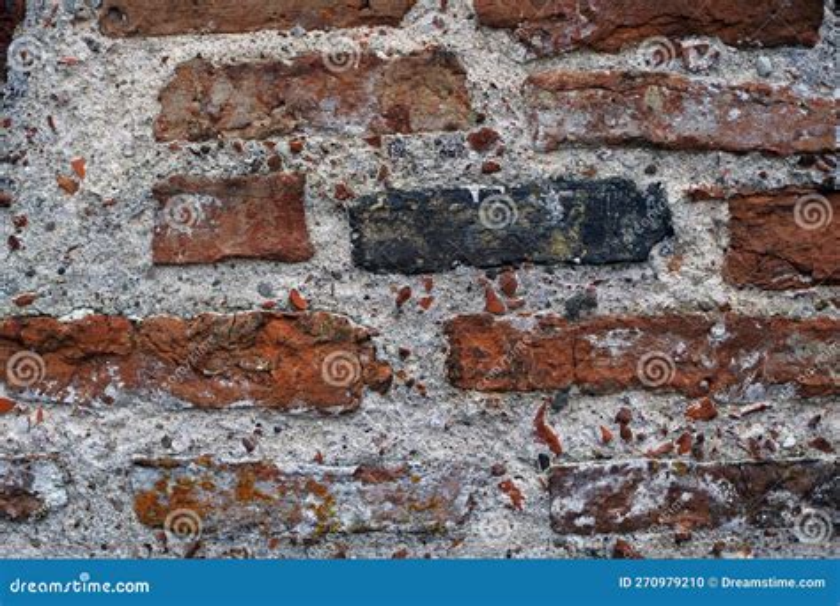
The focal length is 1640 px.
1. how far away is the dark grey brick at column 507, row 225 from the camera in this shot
about 118.0cm
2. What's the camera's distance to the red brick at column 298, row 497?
about 117.0cm
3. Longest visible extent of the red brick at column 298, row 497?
about 23.8cm
